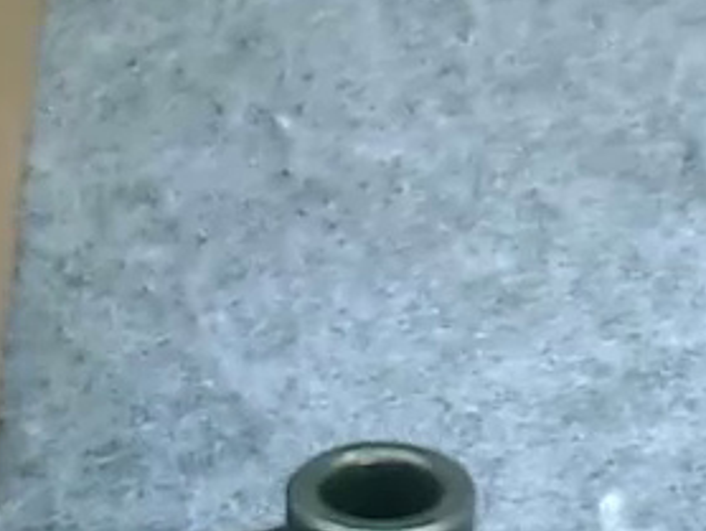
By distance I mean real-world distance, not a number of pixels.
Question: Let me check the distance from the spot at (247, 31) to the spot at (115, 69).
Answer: 26 millimeters

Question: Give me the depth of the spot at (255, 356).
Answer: 208 millimeters

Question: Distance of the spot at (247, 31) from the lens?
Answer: 225 millimeters

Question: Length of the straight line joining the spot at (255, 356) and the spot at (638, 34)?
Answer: 94 millimeters

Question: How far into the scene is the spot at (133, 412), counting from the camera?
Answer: 208 millimeters

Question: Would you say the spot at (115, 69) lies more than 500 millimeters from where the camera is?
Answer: no

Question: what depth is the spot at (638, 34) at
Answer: 216 millimeters

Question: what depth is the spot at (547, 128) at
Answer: 213 millimeters

